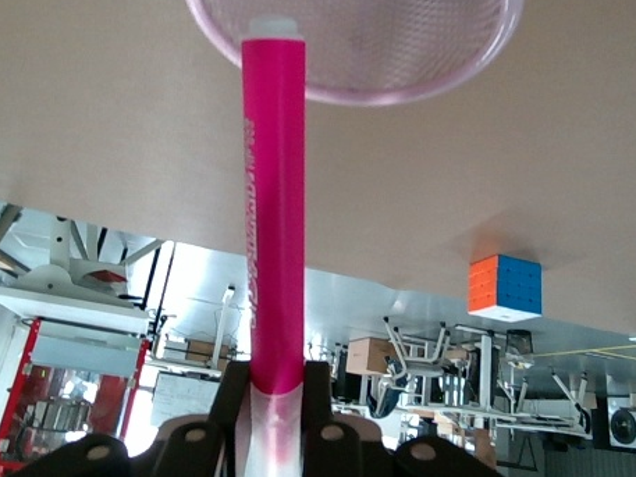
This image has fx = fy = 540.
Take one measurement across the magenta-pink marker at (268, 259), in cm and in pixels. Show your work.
True span ~ 1.4 cm
Opposite edges: (248, 259), (304, 259)
Span in the image = 304 - 248 = 56 px
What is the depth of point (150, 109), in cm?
39.2
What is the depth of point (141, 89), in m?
0.366
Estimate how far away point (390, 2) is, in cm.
18.5
